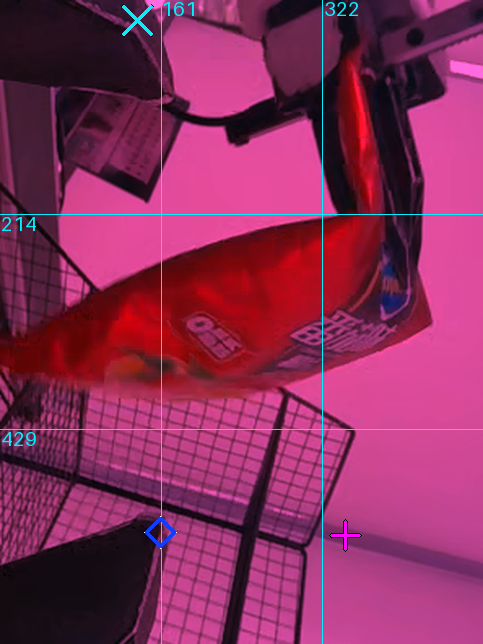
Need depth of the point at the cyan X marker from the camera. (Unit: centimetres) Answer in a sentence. The point at the cyan X marker lies at roughly 7.5 centimetres from the camera.
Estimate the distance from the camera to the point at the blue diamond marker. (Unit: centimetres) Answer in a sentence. From where the picture was taken, the point at the blue diamond marker is about 10.3 centimetres away.
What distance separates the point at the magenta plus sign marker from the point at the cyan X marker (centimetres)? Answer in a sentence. In the real scene, the point at the magenta plus sign marker and the point at the cyan X marker are separated by 89.7 centimetres, point to point.
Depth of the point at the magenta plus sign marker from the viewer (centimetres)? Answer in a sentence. The camera sees the point at the magenta plus sign marker at a depth of 89.9 centimetres.
